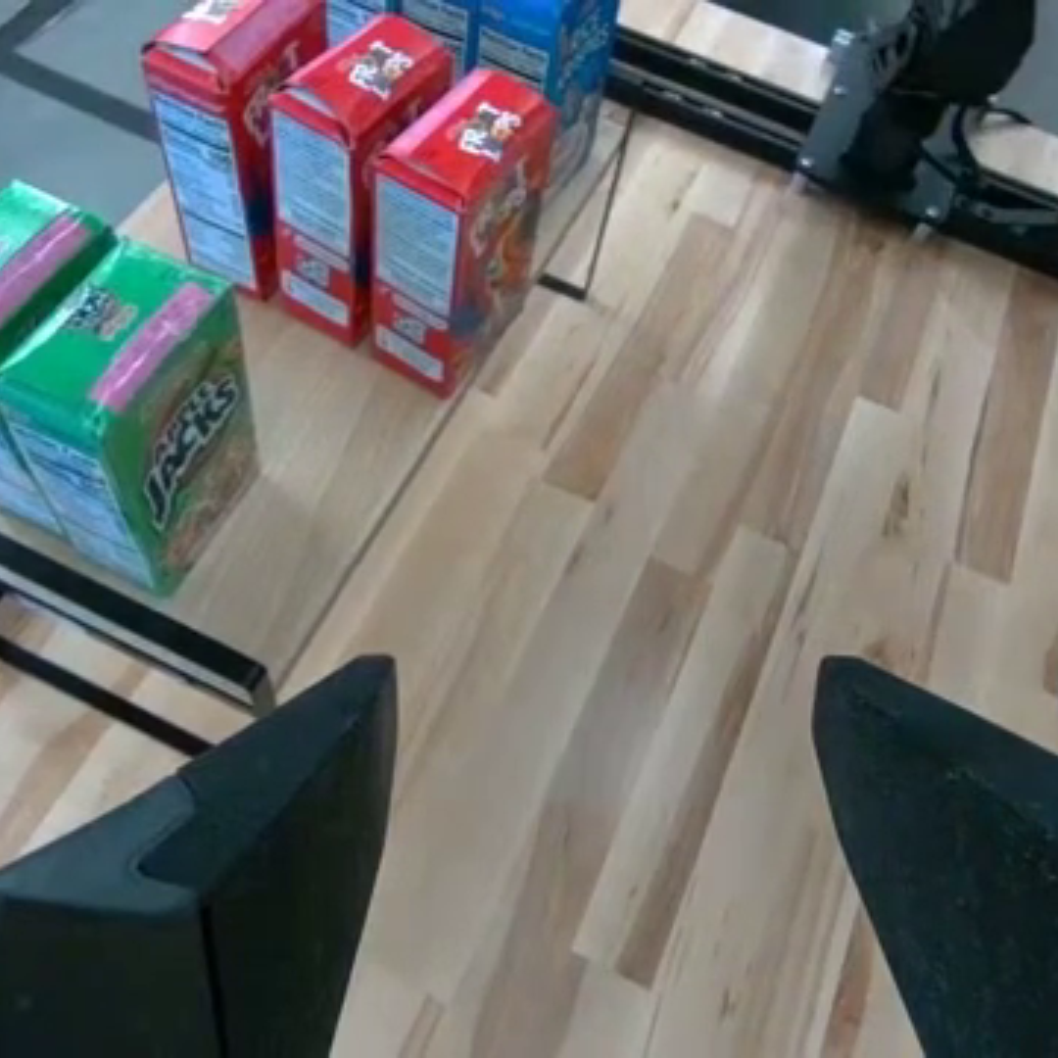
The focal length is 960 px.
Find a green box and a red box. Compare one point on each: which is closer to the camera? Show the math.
Green box: pixel (124, 395), depth ~ 29.0 cm
Red box: pixel (371, 83), depth ~ 36.3 cm
Comparison: 29.0 < 36.3
Answer: green box
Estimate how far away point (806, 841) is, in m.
0.52
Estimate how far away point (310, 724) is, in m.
0.09
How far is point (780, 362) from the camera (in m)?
0.69
